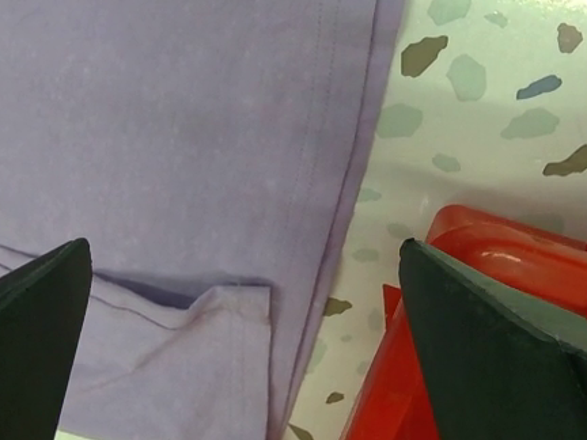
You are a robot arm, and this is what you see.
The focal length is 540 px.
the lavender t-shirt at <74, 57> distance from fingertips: 137 mm
